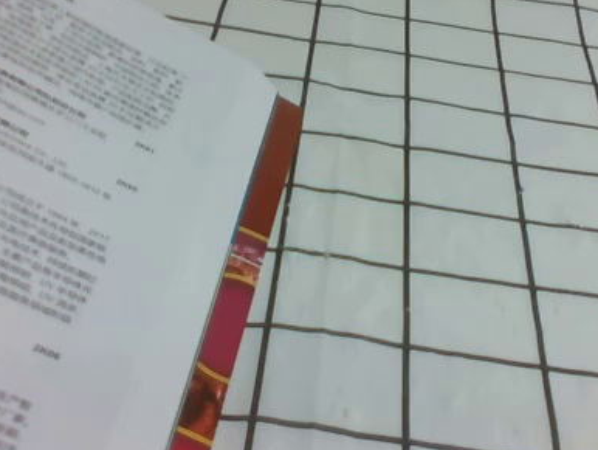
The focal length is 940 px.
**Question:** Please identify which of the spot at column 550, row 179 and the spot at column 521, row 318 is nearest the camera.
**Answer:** the spot at column 521, row 318

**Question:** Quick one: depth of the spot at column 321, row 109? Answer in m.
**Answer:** 0.42 metres

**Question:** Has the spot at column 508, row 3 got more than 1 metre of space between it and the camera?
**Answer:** no

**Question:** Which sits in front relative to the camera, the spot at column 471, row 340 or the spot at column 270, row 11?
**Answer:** the spot at column 471, row 340

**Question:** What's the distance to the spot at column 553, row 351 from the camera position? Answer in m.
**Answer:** 0.33 metres

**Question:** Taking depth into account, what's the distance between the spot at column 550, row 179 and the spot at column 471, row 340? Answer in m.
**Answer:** 0.11 metres

